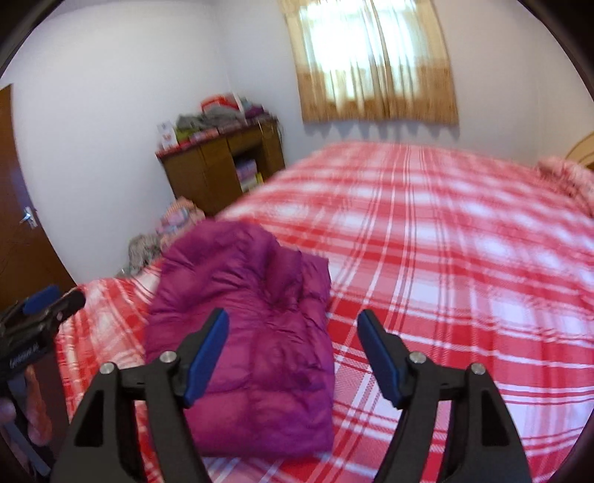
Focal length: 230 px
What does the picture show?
A gripper reaches toward a purple quilted garment on a bed with a checked cover, in a room with a curtained window and a cluttered wooden cabinet.
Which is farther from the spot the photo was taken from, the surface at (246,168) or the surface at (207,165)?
the surface at (246,168)
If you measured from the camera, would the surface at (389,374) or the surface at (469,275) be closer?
the surface at (389,374)
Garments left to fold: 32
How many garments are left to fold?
32 garments
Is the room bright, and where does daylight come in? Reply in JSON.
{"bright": true, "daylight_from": "window"}
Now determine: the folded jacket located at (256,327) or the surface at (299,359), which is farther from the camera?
the folded jacket located at (256,327)
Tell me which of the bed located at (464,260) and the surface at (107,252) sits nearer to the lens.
the bed located at (464,260)
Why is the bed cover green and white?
It isn't green and white; the bed cover is red and white.
